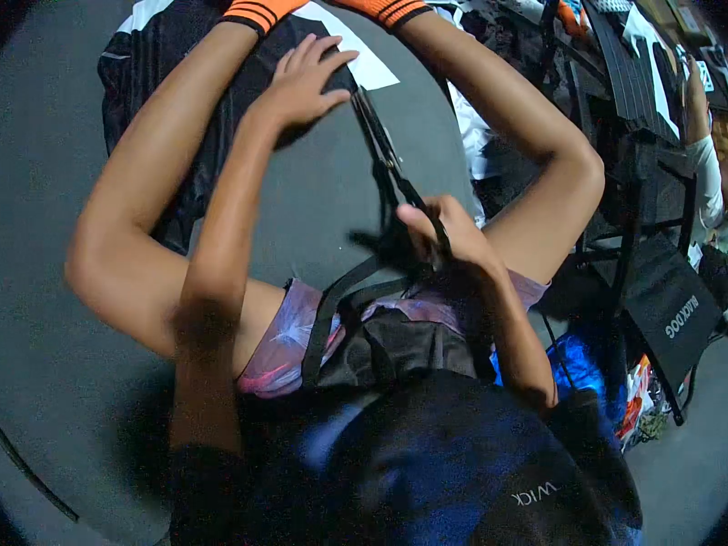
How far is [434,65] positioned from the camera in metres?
0.302

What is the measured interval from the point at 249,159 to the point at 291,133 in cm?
12.2

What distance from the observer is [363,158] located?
34.2 centimetres

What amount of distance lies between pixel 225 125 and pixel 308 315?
10.85 inches

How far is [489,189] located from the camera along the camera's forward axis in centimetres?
69.1

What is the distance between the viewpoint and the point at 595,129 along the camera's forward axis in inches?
15.30

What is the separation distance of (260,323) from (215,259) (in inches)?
4.57

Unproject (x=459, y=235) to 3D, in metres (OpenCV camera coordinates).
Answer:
(0.108, -0.042, 0.300)

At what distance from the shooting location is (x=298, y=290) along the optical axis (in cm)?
36.4

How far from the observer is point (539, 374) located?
0.284 m

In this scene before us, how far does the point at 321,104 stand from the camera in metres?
0.276

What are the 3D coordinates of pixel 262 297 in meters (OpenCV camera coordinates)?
(-0.134, 0.032, 0.351)

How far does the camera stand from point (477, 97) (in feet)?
1.000

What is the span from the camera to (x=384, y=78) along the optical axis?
30.4 cm

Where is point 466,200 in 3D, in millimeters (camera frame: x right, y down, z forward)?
(154, -110, 392)
